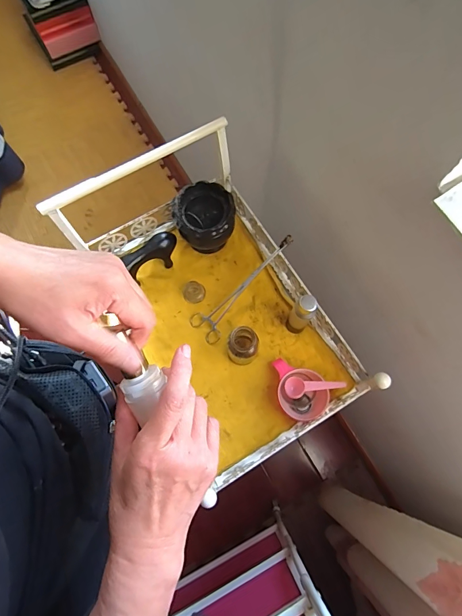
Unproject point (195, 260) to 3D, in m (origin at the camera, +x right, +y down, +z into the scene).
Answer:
(-0.074, -0.099, 0.731)

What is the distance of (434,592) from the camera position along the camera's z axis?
1.646 ft

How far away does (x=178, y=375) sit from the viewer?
264 mm

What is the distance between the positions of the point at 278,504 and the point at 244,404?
68.6cm

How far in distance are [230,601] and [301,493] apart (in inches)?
17.75

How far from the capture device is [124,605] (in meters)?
0.250

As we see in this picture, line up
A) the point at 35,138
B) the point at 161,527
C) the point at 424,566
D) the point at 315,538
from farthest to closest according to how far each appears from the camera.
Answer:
1. the point at 35,138
2. the point at 315,538
3. the point at 424,566
4. the point at 161,527

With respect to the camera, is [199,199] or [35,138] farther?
[35,138]

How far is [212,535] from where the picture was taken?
1129 mm

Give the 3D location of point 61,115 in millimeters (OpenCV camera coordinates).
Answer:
(-751, -853, 1570)

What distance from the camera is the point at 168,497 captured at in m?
0.259

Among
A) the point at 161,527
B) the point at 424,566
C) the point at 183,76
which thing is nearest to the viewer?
the point at 161,527

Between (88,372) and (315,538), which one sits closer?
(88,372)

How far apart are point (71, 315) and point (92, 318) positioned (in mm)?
17

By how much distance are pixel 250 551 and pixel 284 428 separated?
574mm

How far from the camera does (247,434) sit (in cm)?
62.7

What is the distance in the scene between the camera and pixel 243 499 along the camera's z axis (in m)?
1.180

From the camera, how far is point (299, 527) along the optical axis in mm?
1100

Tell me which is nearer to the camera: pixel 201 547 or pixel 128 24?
pixel 201 547

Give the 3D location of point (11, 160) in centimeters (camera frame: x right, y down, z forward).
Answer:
(-83.1, -55.9, 134.5)

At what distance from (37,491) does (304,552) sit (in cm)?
103.6

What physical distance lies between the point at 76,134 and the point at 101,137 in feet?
0.365

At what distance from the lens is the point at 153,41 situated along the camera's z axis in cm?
168.9
